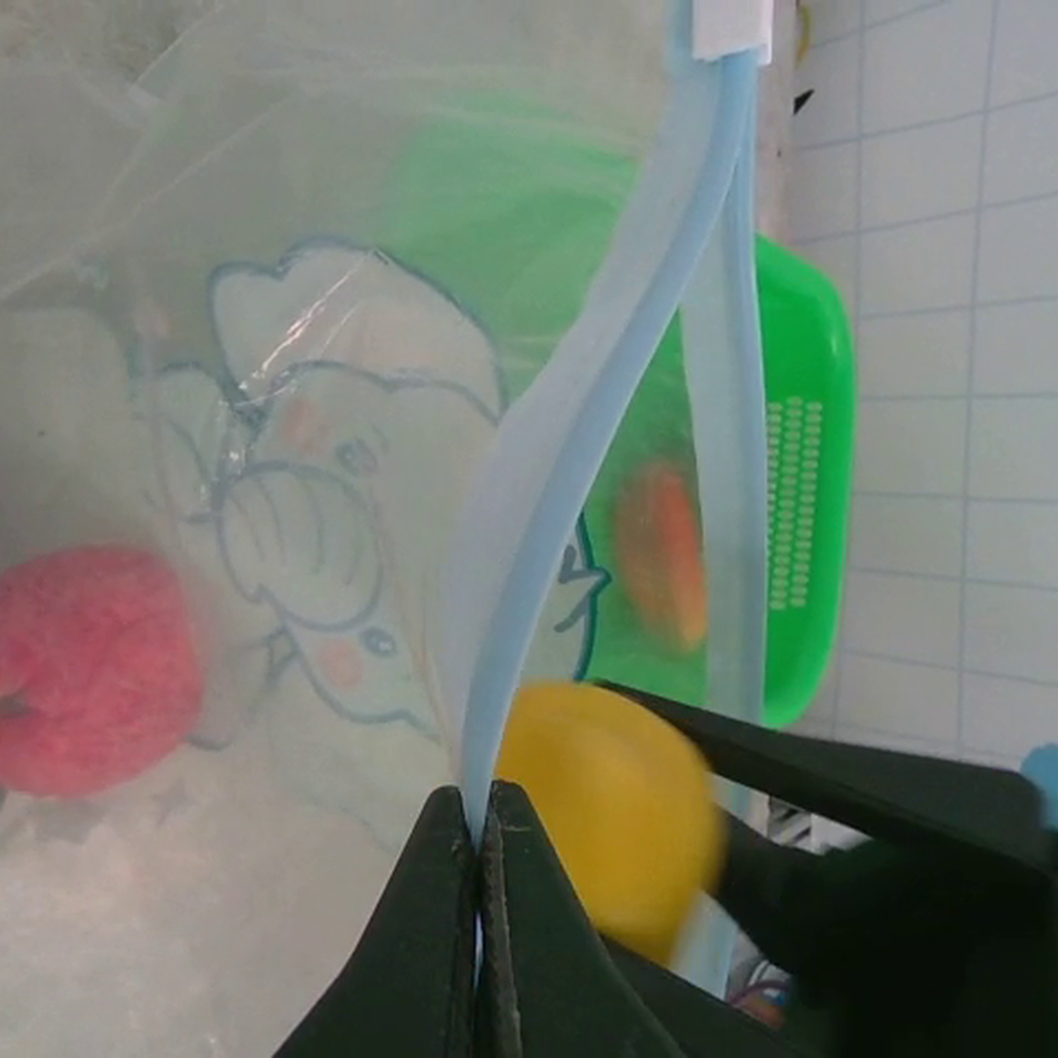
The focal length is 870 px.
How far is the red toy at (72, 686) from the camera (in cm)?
30.2
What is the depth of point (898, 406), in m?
0.699
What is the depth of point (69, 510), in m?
0.294
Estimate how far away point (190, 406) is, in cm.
32.1
